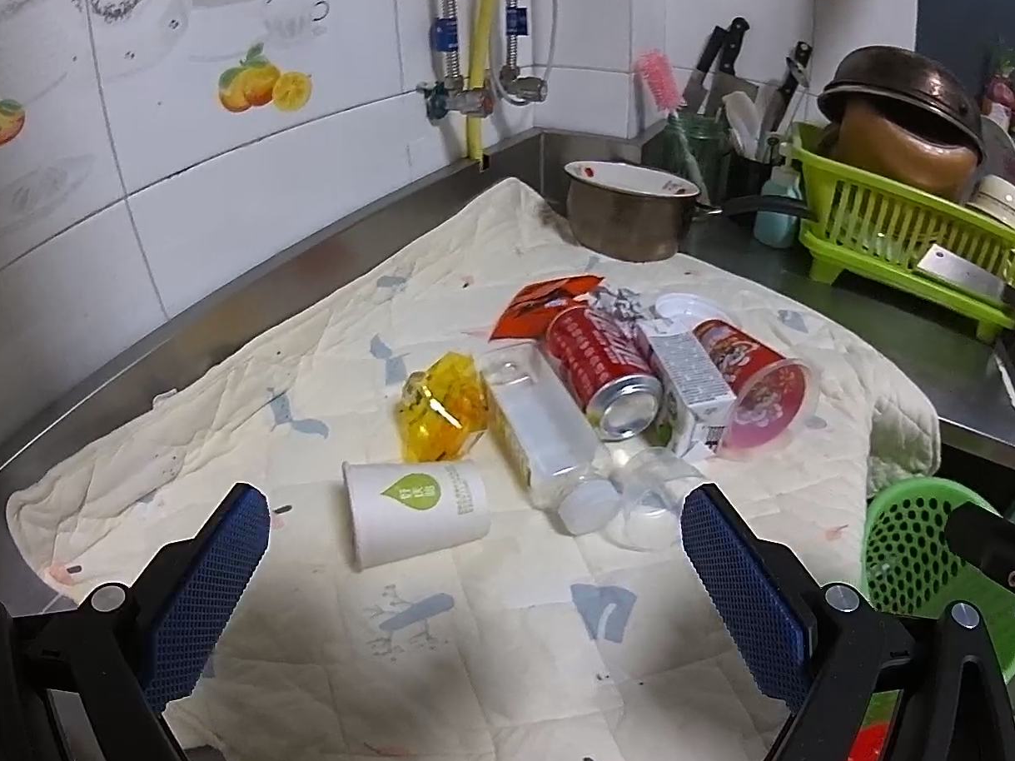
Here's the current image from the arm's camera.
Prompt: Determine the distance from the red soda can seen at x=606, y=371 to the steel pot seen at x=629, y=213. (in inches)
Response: approximately 12.2 inches

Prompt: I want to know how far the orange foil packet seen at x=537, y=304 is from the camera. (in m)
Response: approximately 0.477 metres

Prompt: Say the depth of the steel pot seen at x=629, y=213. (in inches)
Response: approximately 23.6 inches

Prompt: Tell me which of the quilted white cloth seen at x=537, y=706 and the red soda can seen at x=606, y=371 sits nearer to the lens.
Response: the quilted white cloth

